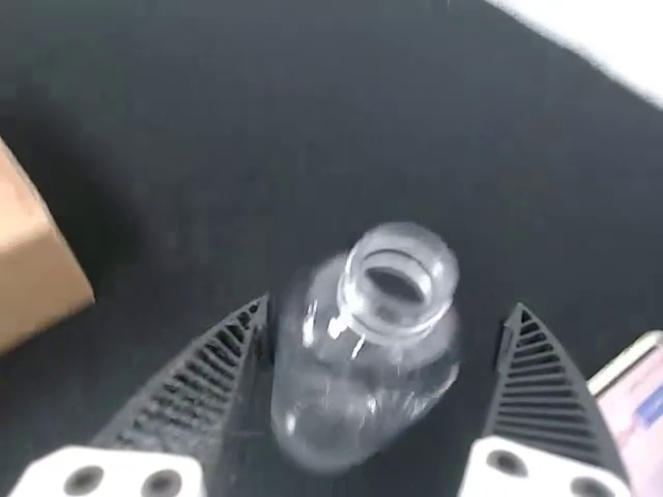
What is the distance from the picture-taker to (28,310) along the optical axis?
169mm

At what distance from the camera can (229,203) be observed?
0.22 metres

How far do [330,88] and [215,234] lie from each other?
0.12 metres

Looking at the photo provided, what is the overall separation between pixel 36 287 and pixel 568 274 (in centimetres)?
22.2

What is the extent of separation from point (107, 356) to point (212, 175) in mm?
95

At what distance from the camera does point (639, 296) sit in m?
0.22

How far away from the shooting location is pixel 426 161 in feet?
0.83

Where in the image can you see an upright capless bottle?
(363, 382)

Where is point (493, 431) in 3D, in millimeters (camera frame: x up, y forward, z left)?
(-33, 84, -30)

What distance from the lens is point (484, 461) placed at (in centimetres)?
7.4

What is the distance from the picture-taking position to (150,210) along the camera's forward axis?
0.22 m

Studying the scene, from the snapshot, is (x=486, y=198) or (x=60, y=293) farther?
(x=486, y=198)

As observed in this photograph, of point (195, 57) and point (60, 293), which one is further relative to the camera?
point (195, 57)

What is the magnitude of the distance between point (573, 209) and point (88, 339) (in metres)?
0.24

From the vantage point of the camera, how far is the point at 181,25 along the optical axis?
0.946ft

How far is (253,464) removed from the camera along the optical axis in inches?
6.60

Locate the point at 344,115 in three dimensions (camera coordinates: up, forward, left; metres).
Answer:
(0.071, 0.263, -0.011)

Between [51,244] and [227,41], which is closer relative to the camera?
[51,244]
